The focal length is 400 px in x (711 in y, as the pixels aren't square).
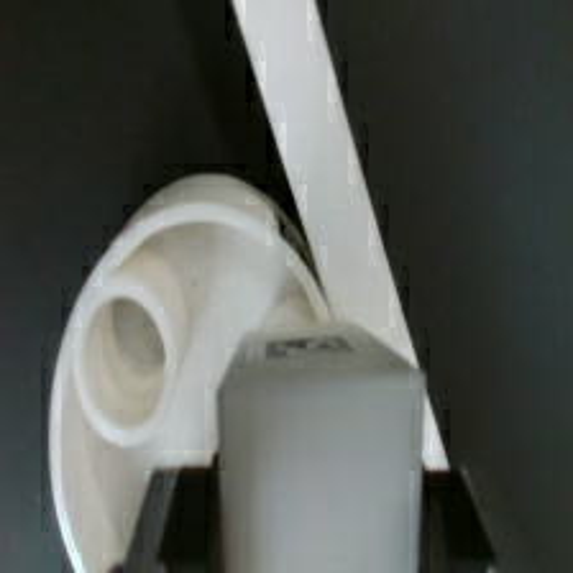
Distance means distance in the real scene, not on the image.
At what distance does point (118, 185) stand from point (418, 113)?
0.377 feet

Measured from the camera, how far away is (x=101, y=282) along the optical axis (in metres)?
0.130

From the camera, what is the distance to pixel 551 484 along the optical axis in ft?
0.616

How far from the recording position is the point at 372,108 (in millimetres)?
154

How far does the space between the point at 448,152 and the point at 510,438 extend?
0.081m

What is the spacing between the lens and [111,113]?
5.84 inches

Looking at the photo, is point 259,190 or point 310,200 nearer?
point 310,200

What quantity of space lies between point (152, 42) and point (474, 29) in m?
0.119

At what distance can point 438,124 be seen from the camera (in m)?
0.157

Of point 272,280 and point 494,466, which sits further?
point 494,466

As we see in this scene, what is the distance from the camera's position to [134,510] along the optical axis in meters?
0.166

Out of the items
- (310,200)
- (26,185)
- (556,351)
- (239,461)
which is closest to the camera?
(239,461)

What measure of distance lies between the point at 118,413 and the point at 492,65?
156 millimetres

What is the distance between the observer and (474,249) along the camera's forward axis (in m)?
0.166

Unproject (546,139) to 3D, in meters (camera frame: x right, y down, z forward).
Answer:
(0.102, -0.032, 0.161)

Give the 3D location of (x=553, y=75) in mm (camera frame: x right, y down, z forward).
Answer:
(102, -45, 157)

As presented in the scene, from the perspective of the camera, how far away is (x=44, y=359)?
0.529 ft

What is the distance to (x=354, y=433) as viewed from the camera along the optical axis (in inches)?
2.94

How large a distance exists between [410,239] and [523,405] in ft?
0.229

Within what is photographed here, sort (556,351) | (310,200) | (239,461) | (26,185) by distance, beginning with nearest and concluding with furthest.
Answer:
(239,461) < (310,200) < (26,185) < (556,351)

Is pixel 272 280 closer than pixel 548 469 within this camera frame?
Yes

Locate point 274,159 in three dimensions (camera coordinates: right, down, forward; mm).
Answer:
(-6, -26, 154)

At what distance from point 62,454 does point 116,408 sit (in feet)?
0.066
